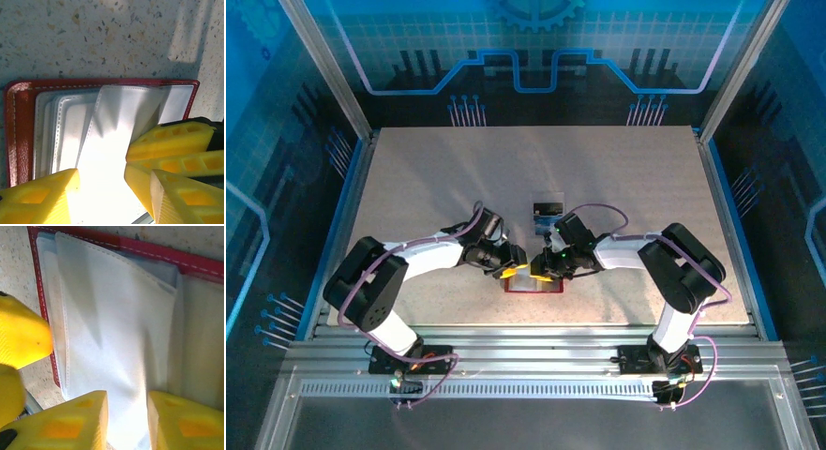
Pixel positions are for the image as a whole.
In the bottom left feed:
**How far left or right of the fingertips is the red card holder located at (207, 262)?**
Looks like 0.8 inches right.

